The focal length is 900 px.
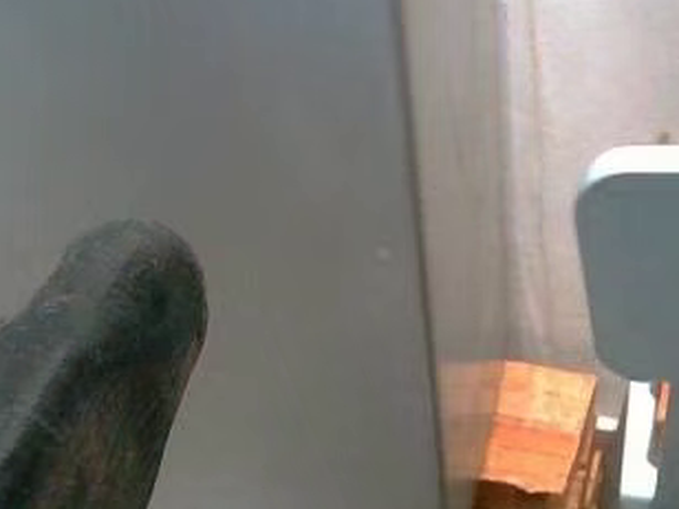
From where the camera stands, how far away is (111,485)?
77mm

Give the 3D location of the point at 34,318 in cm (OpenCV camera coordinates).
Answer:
(-2.7, 0.6, 8.0)

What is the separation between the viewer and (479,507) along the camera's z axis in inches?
33.06

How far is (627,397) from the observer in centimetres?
75.5

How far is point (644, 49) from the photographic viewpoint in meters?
0.799

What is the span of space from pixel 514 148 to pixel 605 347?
0.367 m

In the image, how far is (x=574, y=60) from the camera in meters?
0.827

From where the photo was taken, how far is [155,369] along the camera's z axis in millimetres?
85

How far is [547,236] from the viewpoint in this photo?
3.053ft

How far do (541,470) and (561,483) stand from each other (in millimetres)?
23

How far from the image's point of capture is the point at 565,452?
2.733 ft

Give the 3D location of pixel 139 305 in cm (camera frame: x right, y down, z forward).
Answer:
(-1.9, 0.5, 8.4)

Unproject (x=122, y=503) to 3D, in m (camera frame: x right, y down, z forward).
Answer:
(-0.019, 0.022, 0.080)

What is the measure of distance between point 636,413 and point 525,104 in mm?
323

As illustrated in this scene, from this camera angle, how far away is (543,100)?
0.857 m
